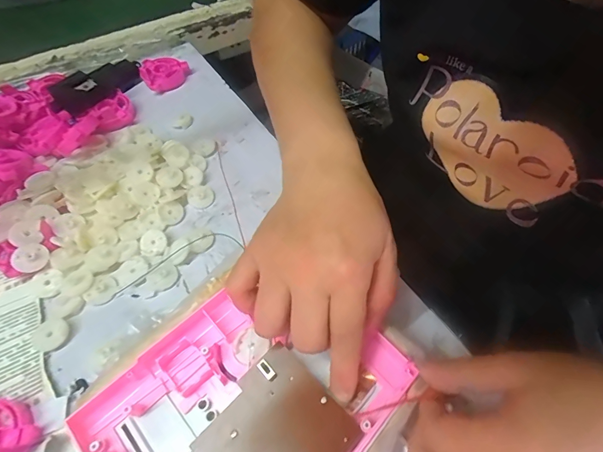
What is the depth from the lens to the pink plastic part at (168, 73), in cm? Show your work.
Edge pixels: (139, 72), (191, 72)
Real size across the line of sight ≈ 6.3 cm
Apparent size = 191 - 139 = 52 px
Focal length ≈ 360 px
Distance from the camera = focal length · real size / apparent size = 360 · 6.3 / 52 = 43.6 cm
